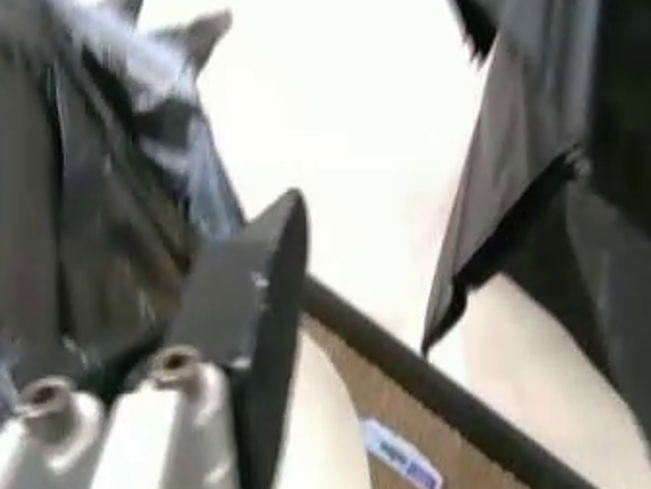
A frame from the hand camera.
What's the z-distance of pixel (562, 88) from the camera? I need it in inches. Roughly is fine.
9 inches or so.
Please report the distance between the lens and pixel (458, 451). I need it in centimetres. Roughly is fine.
Roughly 64 centimetres from the viewpoint.
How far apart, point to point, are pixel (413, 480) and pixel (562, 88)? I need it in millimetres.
About 455 millimetres.
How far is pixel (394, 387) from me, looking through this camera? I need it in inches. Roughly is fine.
Close to 27 inches.
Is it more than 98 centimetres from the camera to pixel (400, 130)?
nope
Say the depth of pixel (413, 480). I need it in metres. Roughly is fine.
I'd say 0.63 metres.
